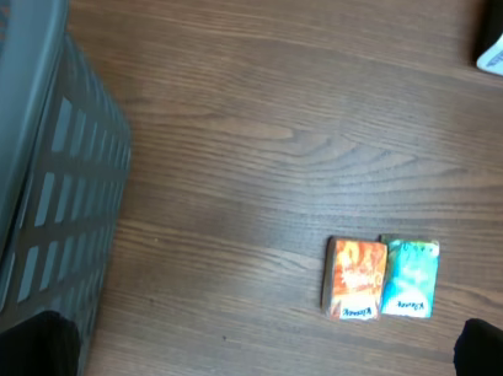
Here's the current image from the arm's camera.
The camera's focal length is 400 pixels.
What's the sideways correction so the jaws line up with the teal packet at (412, 266), in millimetres? Roughly is fine. Answer: It's 142 millimetres right.
Distance the end effector must still advance to draw even with the teal packet at (412, 266), in millimetres? Roughly is fine. Answer: Estimated 238 millimetres.
